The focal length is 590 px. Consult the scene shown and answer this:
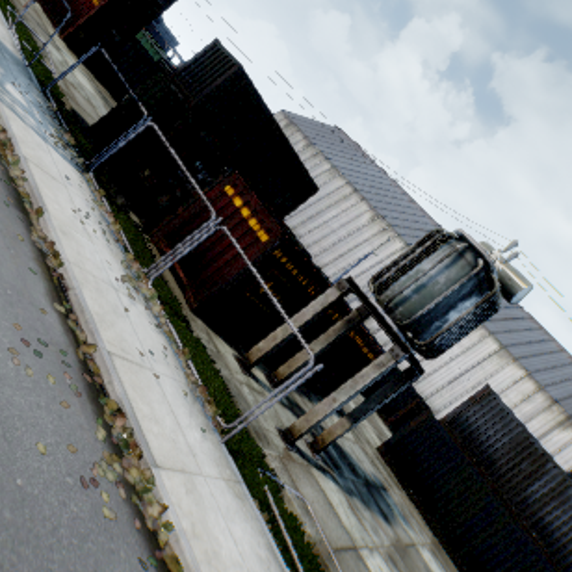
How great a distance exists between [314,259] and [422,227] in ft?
47.8

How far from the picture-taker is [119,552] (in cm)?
648

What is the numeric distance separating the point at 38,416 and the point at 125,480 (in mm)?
1466

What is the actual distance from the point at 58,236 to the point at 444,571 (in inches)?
763

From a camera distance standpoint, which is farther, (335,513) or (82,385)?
(335,513)

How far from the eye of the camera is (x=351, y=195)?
65140mm

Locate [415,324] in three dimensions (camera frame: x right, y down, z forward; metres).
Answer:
(3.09, 0.80, 15.16)

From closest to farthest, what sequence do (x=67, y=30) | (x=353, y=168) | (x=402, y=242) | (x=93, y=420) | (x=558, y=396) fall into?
(x=93, y=420)
(x=67, y=30)
(x=558, y=396)
(x=402, y=242)
(x=353, y=168)

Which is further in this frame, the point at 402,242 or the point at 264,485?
the point at 402,242

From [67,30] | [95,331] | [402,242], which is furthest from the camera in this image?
[402,242]

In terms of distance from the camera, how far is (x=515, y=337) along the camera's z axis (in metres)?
59.0

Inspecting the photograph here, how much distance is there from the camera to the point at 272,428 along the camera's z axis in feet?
47.7

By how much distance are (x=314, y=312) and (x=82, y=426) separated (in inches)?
349

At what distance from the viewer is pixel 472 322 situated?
15579mm

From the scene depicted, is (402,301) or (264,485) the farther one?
(402,301)

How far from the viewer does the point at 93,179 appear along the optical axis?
13922 millimetres

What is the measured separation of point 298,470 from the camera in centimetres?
1413

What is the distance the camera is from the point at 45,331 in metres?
7.91

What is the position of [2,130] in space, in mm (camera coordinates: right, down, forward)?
(-5725, -3143, 11218)

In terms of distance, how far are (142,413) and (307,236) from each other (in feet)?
183

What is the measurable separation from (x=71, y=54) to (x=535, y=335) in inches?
2067

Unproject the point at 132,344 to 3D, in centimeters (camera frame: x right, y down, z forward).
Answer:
(-256, 90, 989)

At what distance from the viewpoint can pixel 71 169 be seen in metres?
13.4
